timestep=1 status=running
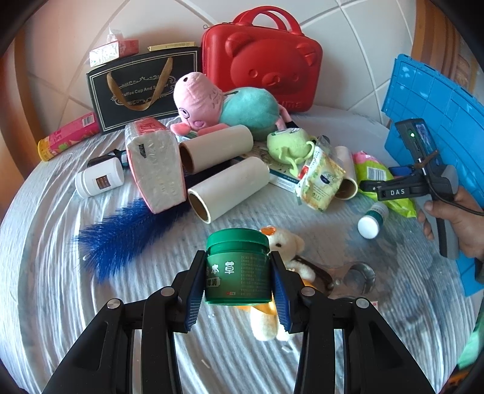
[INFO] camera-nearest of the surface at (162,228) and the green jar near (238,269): The green jar near (238,269).
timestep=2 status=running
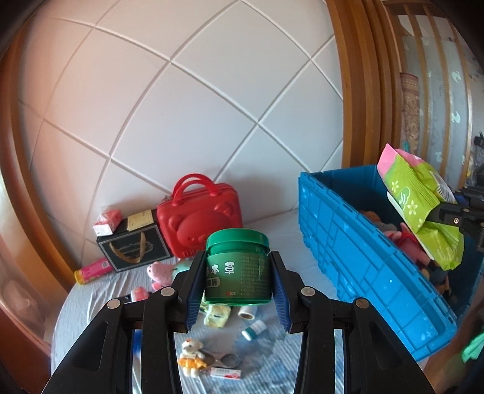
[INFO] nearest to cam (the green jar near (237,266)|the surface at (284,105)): The green jar near (237,266).
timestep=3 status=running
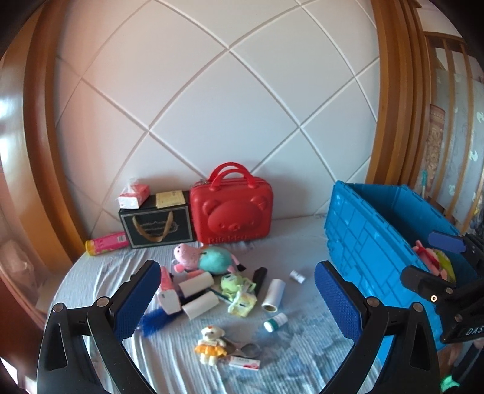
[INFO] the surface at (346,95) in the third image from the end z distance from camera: 0.58 meters.
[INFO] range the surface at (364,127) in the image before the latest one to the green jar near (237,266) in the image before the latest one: 0.99 meters.
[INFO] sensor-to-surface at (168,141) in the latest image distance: 0.64 meters.
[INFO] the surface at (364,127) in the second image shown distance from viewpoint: 0.72 meters.
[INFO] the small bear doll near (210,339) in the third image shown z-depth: 0.38 meters.
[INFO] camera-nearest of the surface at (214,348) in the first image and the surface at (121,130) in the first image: The surface at (214,348) in the first image.
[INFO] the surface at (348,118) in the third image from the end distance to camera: 0.54 meters.
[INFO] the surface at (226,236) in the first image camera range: 0.10 meters.
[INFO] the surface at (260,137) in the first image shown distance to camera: 0.30 meters.
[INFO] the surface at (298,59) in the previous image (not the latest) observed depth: 0.60 meters.
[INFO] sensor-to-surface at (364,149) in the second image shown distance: 0.78 meters.
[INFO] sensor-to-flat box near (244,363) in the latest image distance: 0.34 meters.
